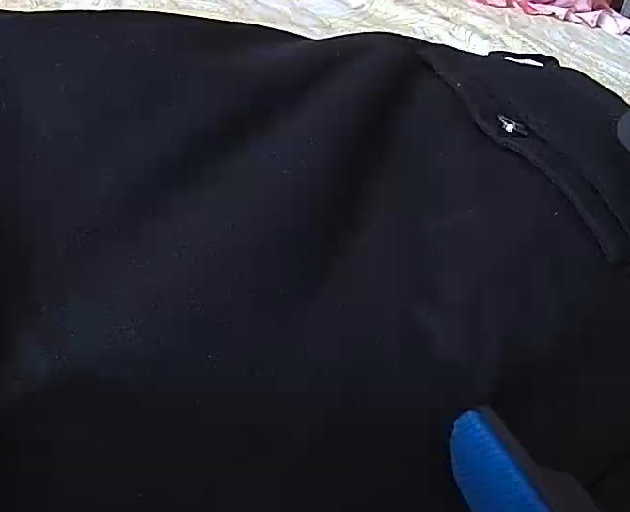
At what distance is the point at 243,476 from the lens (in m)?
0.115

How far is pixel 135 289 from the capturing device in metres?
0.136

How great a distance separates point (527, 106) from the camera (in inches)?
9.04

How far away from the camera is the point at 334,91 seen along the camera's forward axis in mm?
196

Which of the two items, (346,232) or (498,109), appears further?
(498,109)

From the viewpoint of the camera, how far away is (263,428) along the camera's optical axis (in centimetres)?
12.4

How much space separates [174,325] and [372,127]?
100 mm

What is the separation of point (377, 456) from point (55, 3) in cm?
30.2

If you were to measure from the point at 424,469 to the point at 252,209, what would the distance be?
3.20 inches

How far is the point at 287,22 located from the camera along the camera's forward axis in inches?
12.90

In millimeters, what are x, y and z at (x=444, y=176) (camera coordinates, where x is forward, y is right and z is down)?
(190, 44, -26)

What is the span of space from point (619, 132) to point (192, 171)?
165mm

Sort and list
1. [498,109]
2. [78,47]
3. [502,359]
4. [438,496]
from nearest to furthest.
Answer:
[438,496] < [502,359] < [78,47] < [498,109]

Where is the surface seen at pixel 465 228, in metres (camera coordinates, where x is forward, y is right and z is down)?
(0.176, 0.047, -0.008)

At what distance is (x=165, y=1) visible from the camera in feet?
1.032

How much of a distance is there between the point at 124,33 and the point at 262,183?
0.080 m

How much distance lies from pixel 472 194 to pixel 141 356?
118 mm

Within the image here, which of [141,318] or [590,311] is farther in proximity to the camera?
[590,311]

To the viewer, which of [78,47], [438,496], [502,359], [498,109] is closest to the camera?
[438,496]

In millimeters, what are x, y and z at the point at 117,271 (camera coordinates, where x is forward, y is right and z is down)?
(137, -49, 4)

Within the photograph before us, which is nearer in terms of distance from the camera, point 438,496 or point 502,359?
point 438,496

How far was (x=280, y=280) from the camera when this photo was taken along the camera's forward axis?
0.148 m

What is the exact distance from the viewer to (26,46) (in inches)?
6.57
